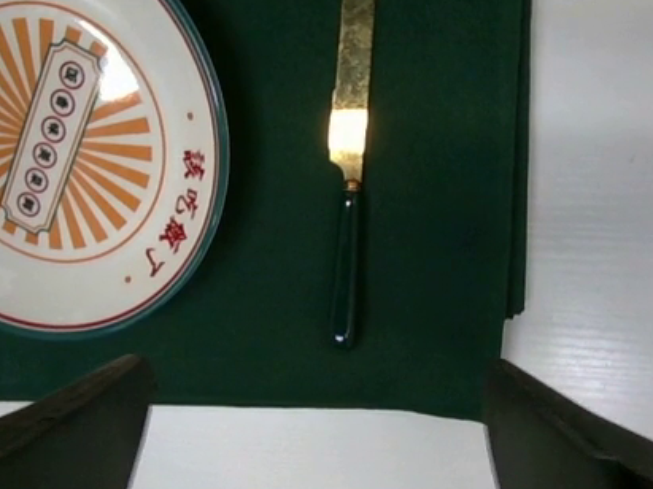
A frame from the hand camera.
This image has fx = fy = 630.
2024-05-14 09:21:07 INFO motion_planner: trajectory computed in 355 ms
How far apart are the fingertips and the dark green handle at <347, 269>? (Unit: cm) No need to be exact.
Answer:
16 centimeters.
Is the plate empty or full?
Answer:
Empty
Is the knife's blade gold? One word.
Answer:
Yes
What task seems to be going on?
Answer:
The robot seems to be setting a table or handling the tableware.
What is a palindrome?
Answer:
A palindrome is a word or phrase that reads the same forwards and backwards.
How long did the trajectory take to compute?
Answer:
The trajectory was computed in 355 ms.
